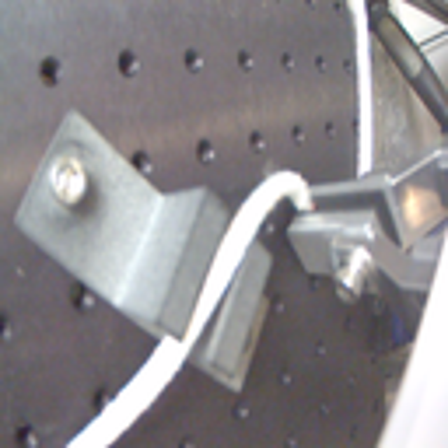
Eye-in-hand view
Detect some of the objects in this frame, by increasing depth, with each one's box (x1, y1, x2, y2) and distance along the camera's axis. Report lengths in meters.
- silver screw: [52, 158, 88, 206], 0.089 m
- gray metal bracket: [18, 112, 270, 388], 0.100 m

